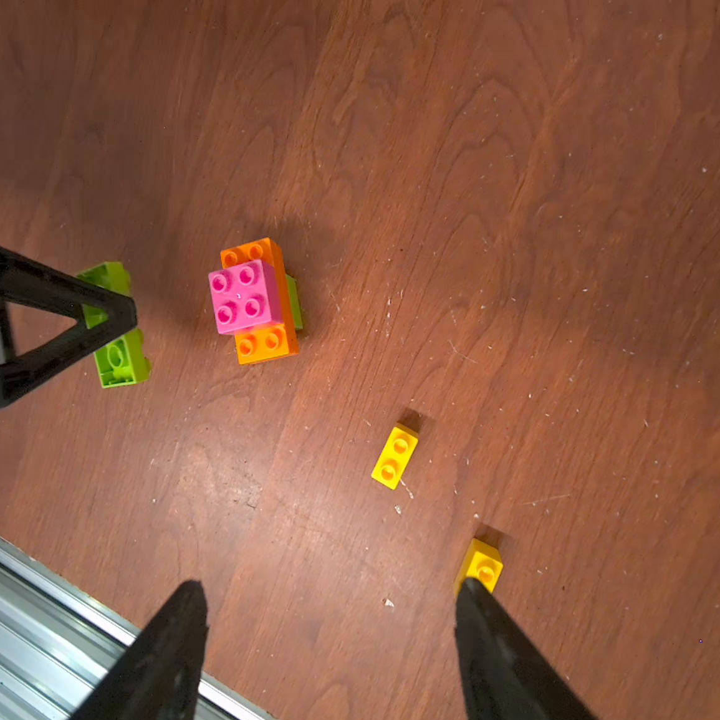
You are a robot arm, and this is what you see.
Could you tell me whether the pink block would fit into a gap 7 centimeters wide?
yes
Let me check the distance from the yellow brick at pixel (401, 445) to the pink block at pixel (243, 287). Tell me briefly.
Roughly 11.9 centimeters.
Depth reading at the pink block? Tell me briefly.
The pink block sits about 22.2 centimeters away.
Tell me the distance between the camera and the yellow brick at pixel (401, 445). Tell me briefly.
About 23.9 centimeters.
